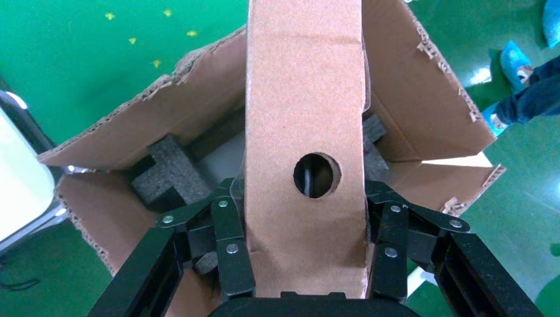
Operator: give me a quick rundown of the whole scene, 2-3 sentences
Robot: A black gripper is holding a brown cardboard piece with a round hole in it, above an open cardboard box with dark grey blocks inside. The floor is shiny green with a few small yellow marks. Someone's lower legs and blue footwear show at the right, and part of a white object is at the left edge.
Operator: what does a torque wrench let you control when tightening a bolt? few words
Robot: How much torque is applied
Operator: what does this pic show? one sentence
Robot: A black gripper holds a brown cardboard item with a round hole over an open cardboard box on a green floor.
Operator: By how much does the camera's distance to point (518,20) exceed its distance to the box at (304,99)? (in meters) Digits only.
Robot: 1.30
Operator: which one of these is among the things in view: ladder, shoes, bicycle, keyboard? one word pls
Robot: Shoes
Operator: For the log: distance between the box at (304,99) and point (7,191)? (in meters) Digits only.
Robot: 0.90
